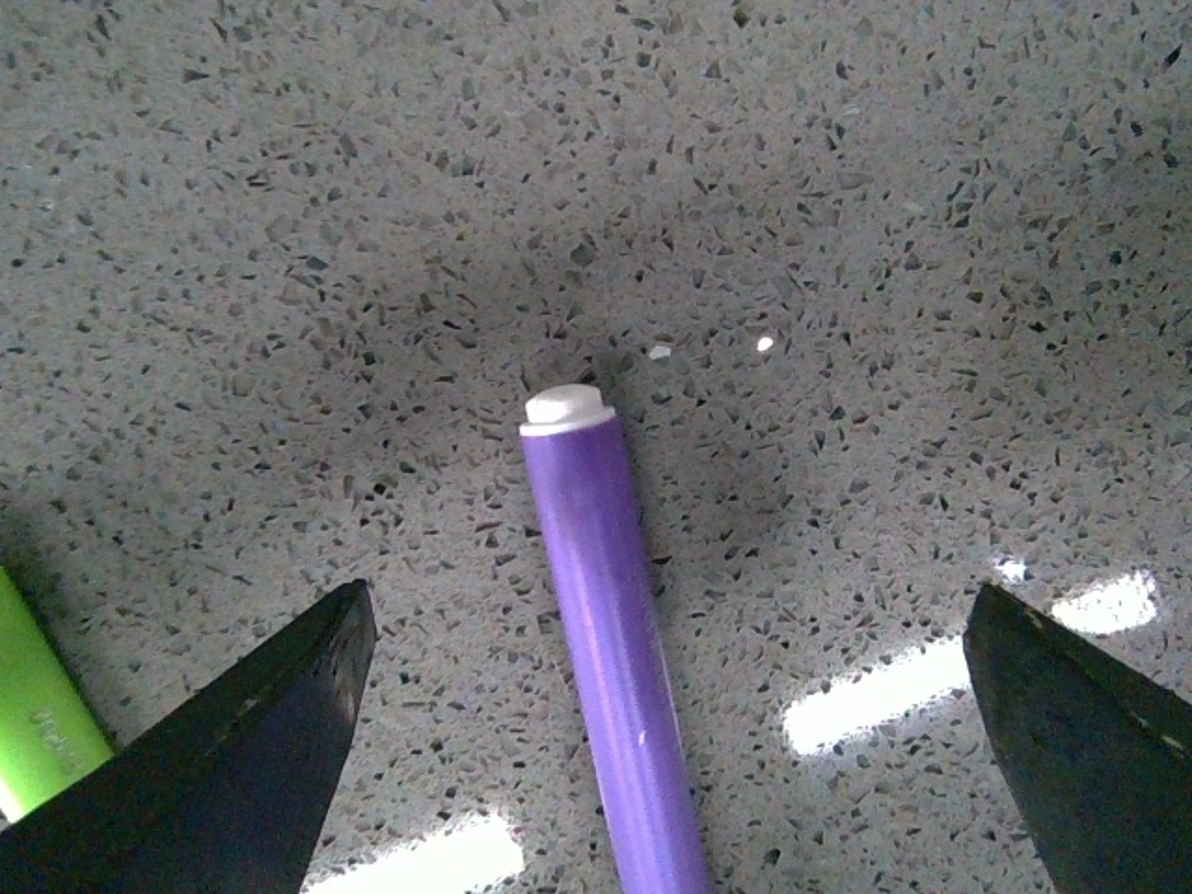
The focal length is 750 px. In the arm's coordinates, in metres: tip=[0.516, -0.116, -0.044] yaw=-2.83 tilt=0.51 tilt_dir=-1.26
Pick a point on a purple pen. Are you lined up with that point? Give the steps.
Purple pen: at (611, 634)
Going straight down, the gripper lands at: (648, 589)
Error right in the image ≈ -0.006 m
Error up in the image ≈ -0.006 m
Image right, in the arm's axes = (cos(yaw), sin(yaw)) = (cos(-2.83), sin(-2.83)) = (-0.952, -0.307)
Image up, in the arm's axes = (-sin(yaw), cos(yaw)) = (0.307, -0.952)
Move = error right × image right + error up × image up = -0.006 × (-0.952, -0.307) + (-0.006) × (0.307, -0.952) = (0.004, 0.008) m
Goal = tip + move = (0.516, -0.116) + (0.004, 0.008) = (0.520, -0.108) m
Length of the move = √(0.004² + 0.008²) = 0.009 m
Lined up (within 0.02 m)? 0.009 < 0.02, so yes
